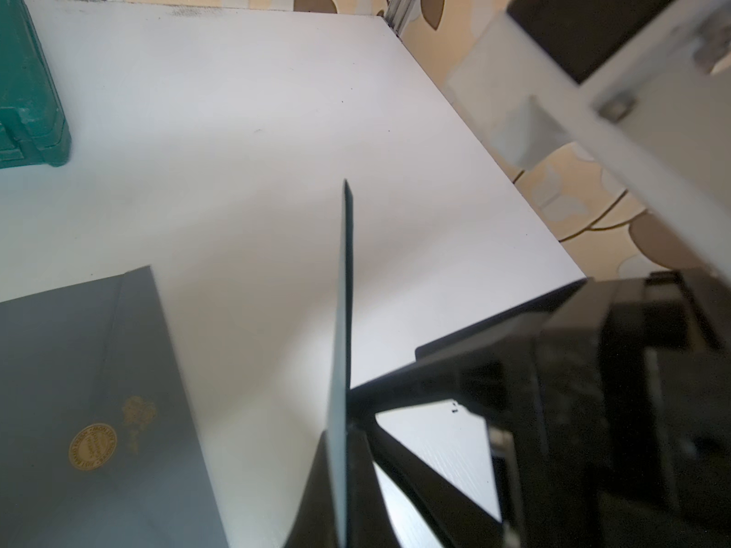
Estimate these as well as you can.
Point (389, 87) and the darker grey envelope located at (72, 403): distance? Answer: Approximately 21.1 inches.
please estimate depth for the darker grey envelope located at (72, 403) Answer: About 7.4 inches from the camera.
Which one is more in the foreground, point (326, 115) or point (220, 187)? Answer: Looks like point (220, 187).
